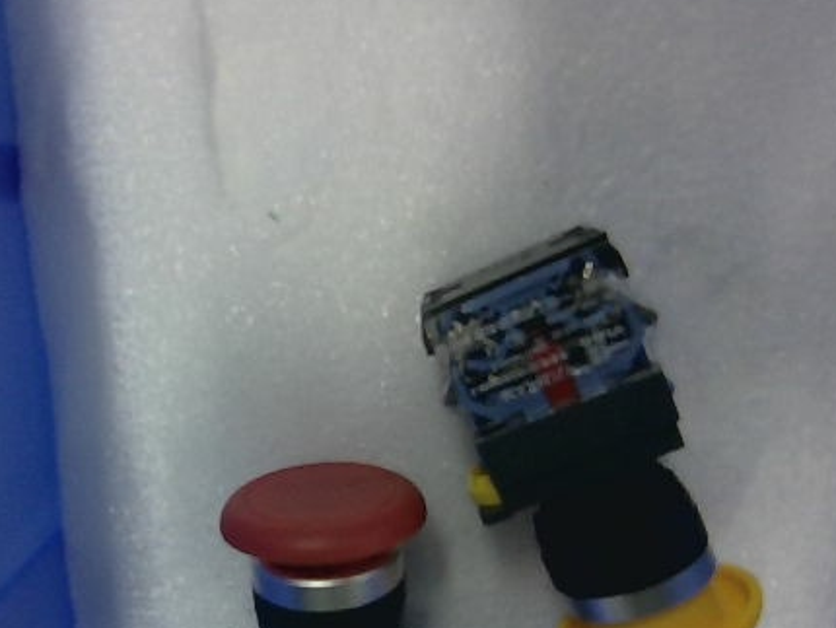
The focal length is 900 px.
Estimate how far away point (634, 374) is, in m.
0.17
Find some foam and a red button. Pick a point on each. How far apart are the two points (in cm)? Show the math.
Foam: pixel (275, 144), depth ≈ 19.5 cm
Red button: pixel (313, 514), depth ≈ 18.3 cm
Offset across the image ≈ 7.9 cm
Depth offset = 19.5 − 18.3 = 1.2 cm
Distance = √(offset across the image² + depth offset²) = √(7.9² + 1.2²) = 8.0 cm
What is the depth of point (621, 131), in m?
0.19
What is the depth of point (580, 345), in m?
0.17
